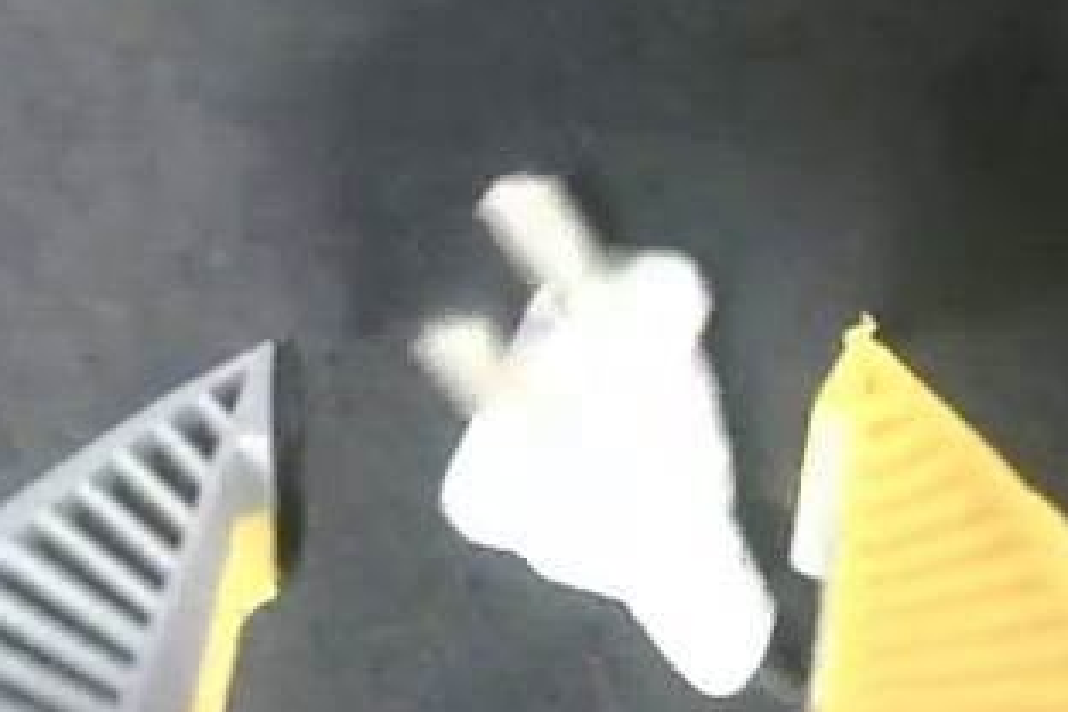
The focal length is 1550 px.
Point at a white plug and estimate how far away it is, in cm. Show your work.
Position in the image: (590, 467)
Opposite edges: (449, 470), (720, 414)
Apparent size = sqrt((720 - 449)^2 + (470 - 414)^2) = 277 px
Actual size ≈ 2.4 cm
Depth = focal length * actual size / apparent size = 1550 * 2.4 / 277 = 13.4 cm
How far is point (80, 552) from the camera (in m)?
0.101
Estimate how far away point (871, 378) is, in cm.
12.1
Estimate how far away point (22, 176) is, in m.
0.125
